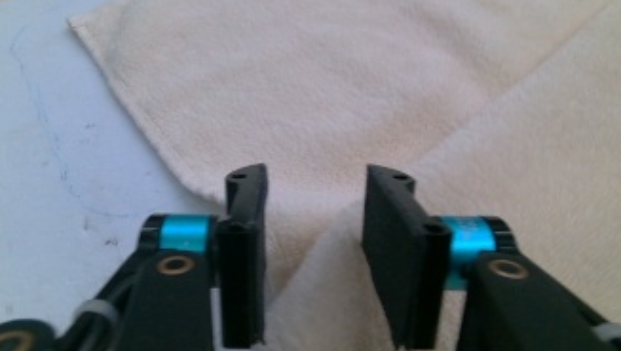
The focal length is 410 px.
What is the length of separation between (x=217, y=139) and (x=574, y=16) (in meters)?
0.192

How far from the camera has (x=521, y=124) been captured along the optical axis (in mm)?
174

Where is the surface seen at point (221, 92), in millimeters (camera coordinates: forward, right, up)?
(197, -44, 40)

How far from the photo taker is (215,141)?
0.180 m

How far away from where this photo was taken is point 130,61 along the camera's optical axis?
0.212 metres

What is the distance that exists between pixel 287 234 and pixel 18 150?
0.136 meters

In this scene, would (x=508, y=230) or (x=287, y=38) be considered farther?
(x=287, y=38)

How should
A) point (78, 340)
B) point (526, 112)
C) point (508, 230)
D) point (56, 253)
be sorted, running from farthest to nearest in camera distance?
point (526, 112) > point (56, 253) > point (508, 230) > point (78, 340)

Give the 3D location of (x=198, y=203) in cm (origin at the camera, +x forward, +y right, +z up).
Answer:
(16.1, -4.5, -1.1)

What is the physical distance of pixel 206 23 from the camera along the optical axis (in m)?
0.228

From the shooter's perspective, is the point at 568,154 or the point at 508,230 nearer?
the point at 508,230

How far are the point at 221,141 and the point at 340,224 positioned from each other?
0.240 feet

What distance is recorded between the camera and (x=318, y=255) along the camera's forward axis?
126 mm

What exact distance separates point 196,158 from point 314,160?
1.99 inches

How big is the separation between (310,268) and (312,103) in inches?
3.64

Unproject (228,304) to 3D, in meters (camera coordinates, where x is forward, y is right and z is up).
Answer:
(0.079, -0.016, -0.025)

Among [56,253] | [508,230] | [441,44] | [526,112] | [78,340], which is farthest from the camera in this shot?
[441,44]

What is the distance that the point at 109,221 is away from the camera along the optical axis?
157mm

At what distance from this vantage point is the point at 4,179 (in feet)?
0.556

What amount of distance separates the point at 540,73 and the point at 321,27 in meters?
0.106

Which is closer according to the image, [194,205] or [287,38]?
[194,205]

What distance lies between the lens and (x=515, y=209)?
145mm

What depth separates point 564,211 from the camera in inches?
5.72
